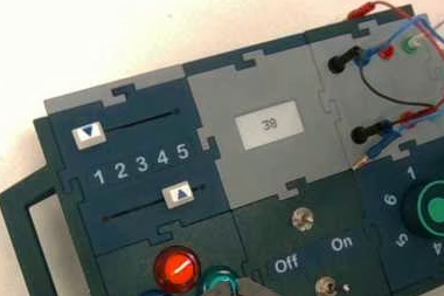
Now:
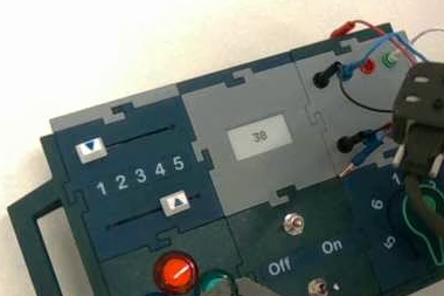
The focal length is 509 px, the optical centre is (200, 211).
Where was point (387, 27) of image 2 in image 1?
[409, 9]
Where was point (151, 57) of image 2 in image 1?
[153, 33]
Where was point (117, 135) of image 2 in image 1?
[117, 119]
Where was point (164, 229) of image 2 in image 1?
[166, 222]
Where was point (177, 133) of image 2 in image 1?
[181, 119]
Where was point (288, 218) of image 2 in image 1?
[296, 212]
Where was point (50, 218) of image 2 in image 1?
[44, 207]
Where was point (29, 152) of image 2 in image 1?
[21, 136]
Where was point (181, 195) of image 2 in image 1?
[185, 186]
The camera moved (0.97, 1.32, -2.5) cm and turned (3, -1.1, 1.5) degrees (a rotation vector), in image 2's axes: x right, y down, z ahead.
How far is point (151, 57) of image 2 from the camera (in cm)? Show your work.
Match in image 1: (153, 33)
Lens distortion: small
Without the rotation = (153, 33) rotated by (-3, 1.1, -1.5) degrees = (159, 64)
Disparity in x = 159 - 151 = 8 px, too small to triangulate
Depth by eye ≈ 47.7 cm
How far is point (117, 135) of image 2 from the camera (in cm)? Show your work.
Match in image 1: (117, 119)
Lens distortion: small
Without the rotation = (117, 119) rotated by (-3, 1.1, -1.5) degrees = (126, 149)
Disparity in y = 149 - 135 = 14 px
Pixels from centre = 149 - 211 = -62 px
Depth = (focal length * move down - pixels from centre * move ahead) / disparity = (509 * 1.32 - (-62) * (-2.5)) / 14 = (671.88 - 155) / 14 = 516.88 / 14 = 36.9 cm
